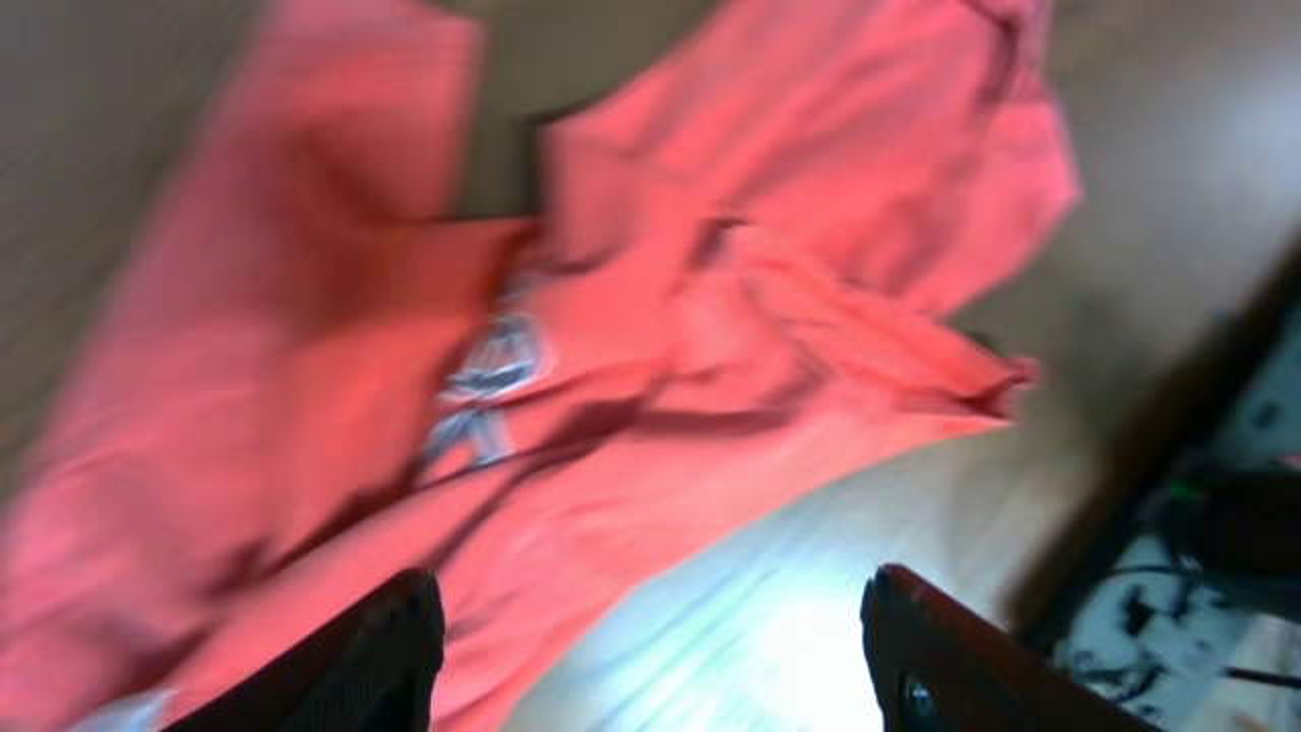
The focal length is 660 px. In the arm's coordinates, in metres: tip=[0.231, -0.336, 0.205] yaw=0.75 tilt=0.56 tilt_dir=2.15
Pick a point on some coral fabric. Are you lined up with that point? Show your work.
Coral fabric: pixel (816, 179)
Spot straight below the gripper: (605, 491)
Error right in the picture: about 0.095 m
Error up in the picture: about 0.140 m
Picture right, in the arm's axes = (cos(yaw), sin(yaw)) = (cos(0.75), sin(0.75)) = (0.732, 0.682)
Picture up, in the arm's axes = (-sin(yaw), cos(yaw)) = (-0.682, 0.732)
Move = error right * picture right + error up * picture up = 0.095 * (0.732, 0.682) + 0.140 * (-0.682, 0.732) = (-0.026, 0.167) m
New position = tip + move = (0.231, -0.336) + (-0.026, 0.167) = (0.205, -0.169) m
Length of the move = sqrt((-0.026)^2 + 0.167^2) = 0.169 m
Lined up (within 0.02 m)? 0.169 >= 0.02, so no
